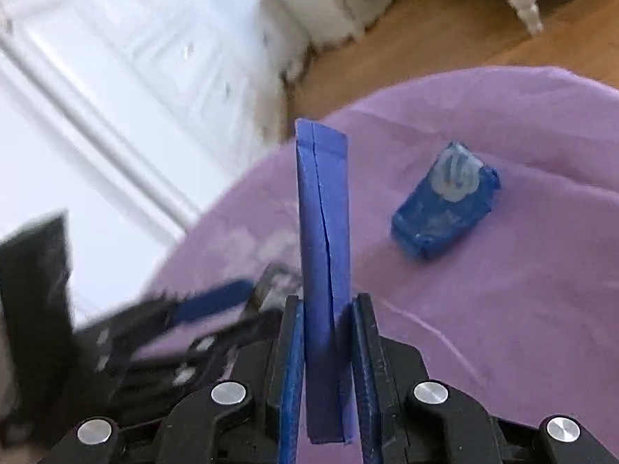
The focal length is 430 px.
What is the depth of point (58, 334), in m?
0.18
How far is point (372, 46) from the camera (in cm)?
222.9
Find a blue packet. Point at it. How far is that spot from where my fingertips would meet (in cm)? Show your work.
Where the fingertips would meet: at (323, 328), depth ≈ 12.9 cm
Blue packet: at (459, 186), depth ≈ 26.9 cm
Ahead = object depth − fingertip depth = 26.9 − 12.9 = 14.0 cm
Right of the fingertips ≈ 8.9 cm
Down from the fingertips ≈ -5.2 cm
Total distance = √(ahead² + right² + down²) = √(14.0² + 8.9² + (-5.2)²) = 17.4 cm
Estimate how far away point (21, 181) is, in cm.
57.9
